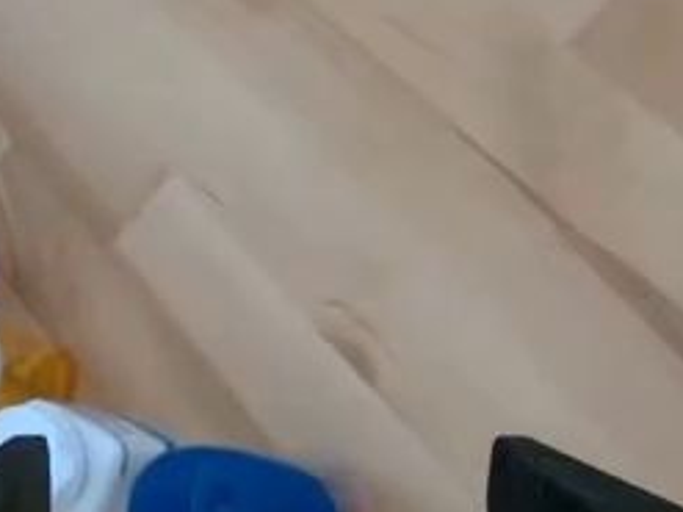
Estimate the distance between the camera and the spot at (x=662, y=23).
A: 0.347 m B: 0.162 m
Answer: A
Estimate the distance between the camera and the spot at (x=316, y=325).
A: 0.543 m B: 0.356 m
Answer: B
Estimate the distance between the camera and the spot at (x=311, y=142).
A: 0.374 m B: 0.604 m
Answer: A
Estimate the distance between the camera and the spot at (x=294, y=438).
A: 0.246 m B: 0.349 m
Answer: B
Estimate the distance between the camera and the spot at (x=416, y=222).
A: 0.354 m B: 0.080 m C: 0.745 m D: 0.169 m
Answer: A
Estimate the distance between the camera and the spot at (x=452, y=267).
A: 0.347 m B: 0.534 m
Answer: A
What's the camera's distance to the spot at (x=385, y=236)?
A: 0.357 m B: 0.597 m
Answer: A
